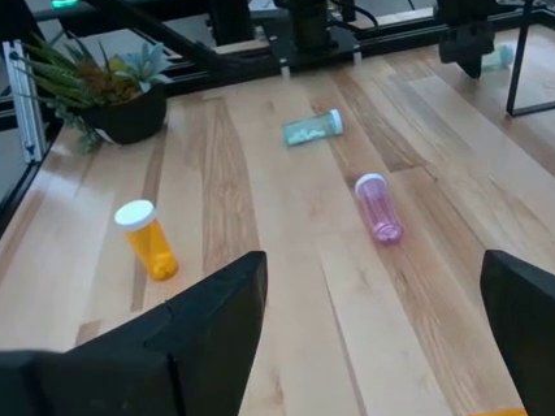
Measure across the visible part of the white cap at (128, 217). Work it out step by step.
Real size ≈ 2.6 cm
Edges: (115, 222), (153, 209)
Size in pixels = √((153 − 115)² + (222 − 209)²) = 40 px
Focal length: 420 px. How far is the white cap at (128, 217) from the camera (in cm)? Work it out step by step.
Distance = focal length × real size / size in pixels = 420 × 2.6 / 40 = 27.3 cm
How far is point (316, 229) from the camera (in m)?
0.351
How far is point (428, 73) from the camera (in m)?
0.564
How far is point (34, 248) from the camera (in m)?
0.368
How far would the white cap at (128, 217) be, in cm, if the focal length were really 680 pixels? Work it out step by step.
Distance = focal length × real size / size in pixels = 680 × 2.6 / 40 = 44.2 cm
